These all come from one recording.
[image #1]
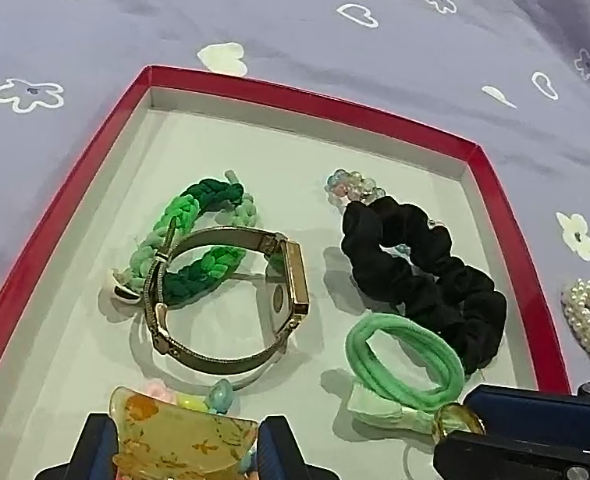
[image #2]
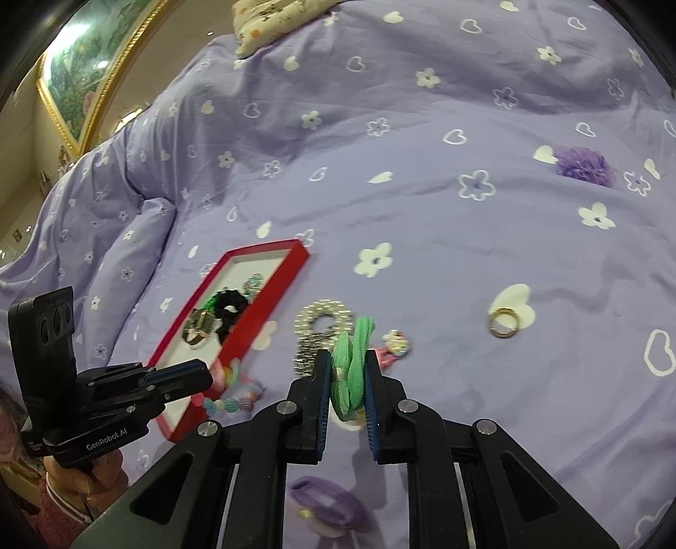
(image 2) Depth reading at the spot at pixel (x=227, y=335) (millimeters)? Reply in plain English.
I'd say 284 millimetres.
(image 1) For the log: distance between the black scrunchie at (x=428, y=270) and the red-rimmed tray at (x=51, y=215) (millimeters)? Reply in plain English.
They're about 161 millimetres apart.
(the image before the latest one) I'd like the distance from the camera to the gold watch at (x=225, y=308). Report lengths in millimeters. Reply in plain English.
The camera is 184 millimetres from the gold watch at (x=225, y=308).
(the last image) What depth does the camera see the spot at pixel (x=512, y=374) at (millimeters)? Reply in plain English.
Approximately 135 millimetres.
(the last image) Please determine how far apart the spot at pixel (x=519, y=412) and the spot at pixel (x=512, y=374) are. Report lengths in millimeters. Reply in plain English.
I'd say 27 millimetres.
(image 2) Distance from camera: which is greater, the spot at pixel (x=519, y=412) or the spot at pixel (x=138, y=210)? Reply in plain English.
I think the spot at pixel (x=138, y=210).
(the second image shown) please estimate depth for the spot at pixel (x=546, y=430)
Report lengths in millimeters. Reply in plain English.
Roughly 99 millimetres.
